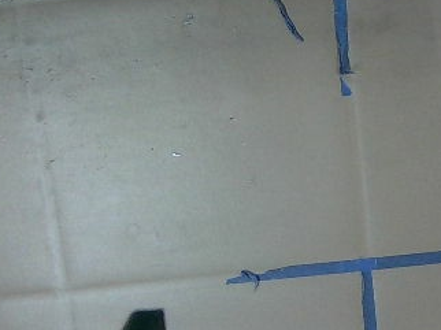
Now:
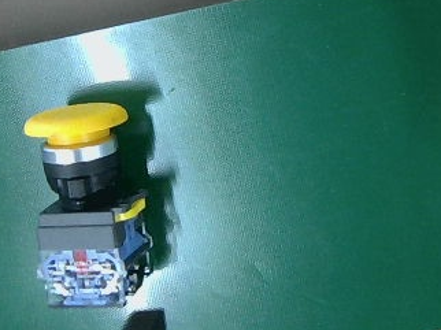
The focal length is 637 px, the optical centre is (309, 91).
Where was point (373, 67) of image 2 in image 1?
out of view
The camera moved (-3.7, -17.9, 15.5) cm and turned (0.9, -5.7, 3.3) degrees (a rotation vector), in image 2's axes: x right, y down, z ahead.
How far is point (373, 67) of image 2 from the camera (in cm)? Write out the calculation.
In image 1: out of view, so can't triangulate
Depth by eye ≈ 26.0 cm
